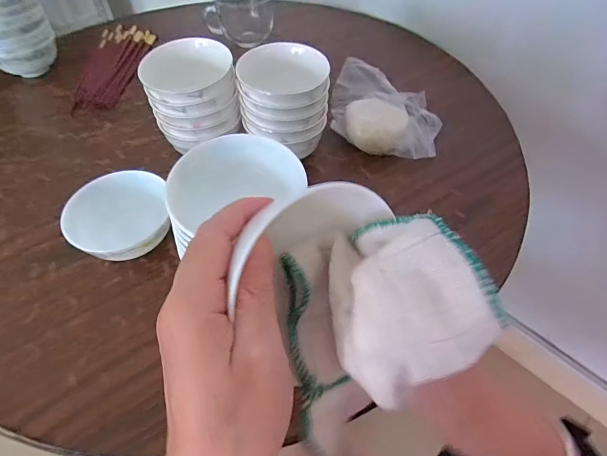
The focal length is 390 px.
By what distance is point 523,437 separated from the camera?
0.253 meters

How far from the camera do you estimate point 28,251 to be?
445 millimetres

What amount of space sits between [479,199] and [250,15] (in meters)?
0.538

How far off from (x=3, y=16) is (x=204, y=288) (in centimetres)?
66.4

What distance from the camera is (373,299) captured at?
16.4 centimetres

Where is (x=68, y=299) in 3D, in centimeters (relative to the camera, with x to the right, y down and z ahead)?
(-23.9, 7.3, 39.7)

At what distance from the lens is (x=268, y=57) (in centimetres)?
45.3

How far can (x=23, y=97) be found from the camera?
0.641 meters

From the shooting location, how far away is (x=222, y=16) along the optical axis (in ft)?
2.298

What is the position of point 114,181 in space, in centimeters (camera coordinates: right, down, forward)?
(-21.3, -5.3, 44.0)

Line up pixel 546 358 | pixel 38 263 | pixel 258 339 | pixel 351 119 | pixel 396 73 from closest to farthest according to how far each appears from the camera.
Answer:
pixel 258 339 → pixel 38 263 → pixel 351 119 → pixel 396 73 → pixel 546 358

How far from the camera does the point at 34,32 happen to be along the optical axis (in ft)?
2.006

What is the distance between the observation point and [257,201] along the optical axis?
0.214 m

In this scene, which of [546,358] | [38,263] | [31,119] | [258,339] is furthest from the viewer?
[546,358]

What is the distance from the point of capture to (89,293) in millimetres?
412

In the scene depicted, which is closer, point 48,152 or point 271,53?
point 271,53

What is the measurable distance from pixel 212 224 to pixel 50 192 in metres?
0.416

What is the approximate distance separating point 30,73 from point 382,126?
607mm

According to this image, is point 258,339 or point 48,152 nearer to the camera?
point 258,339

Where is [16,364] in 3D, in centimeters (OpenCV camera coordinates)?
(-26.7, 12.7, 36.3)

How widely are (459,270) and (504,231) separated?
0.363 m

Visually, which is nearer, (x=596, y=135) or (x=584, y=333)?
(x=596, y=135)

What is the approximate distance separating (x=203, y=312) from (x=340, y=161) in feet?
1.270
